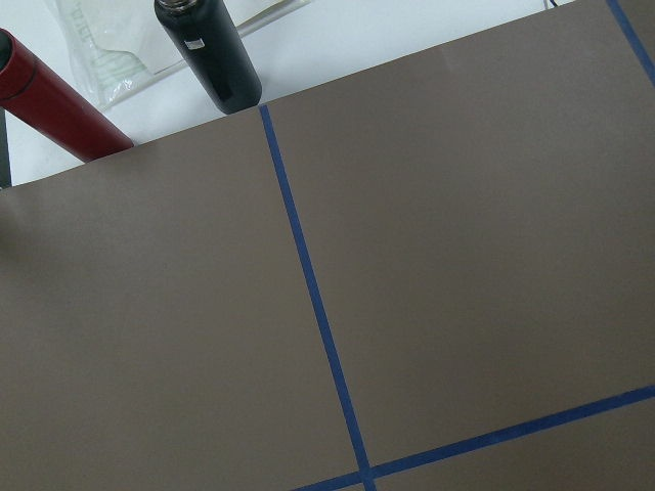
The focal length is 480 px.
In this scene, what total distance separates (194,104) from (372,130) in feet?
0.948

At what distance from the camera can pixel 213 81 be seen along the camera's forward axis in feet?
1.920

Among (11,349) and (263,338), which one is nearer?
(263,338)

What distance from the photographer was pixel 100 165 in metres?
0.543

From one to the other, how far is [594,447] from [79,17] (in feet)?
2.910

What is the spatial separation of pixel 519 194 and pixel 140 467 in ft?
1.488

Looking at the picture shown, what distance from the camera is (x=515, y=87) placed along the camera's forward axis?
50.2cm

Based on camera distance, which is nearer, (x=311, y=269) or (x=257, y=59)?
(x=311, y=269)

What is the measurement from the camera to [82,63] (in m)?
0.720

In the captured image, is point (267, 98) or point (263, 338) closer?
point (263, 338)

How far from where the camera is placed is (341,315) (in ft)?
1.527

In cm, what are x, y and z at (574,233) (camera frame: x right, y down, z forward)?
(23.7, -1.4, 45.7)

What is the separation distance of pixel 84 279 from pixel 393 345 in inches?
13.14

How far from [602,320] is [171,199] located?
1.465ft

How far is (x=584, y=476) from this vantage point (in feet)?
1.330

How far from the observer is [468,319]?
449mm

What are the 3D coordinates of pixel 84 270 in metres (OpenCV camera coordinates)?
(-0.263, 0.024, 0.513)

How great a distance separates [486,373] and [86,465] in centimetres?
39.3

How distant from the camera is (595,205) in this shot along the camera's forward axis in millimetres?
461

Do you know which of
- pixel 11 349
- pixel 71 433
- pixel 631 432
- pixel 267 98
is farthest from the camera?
pixel 267 98

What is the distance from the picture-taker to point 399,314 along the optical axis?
0.458 meters

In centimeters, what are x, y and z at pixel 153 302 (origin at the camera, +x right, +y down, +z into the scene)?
(-18.1, 5.6, 49.4)

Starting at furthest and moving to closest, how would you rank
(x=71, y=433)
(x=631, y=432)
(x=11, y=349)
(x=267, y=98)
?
(x=267, y=98) → (x=11, y=349) → (x=71, y=433) → (x=631, y=432)
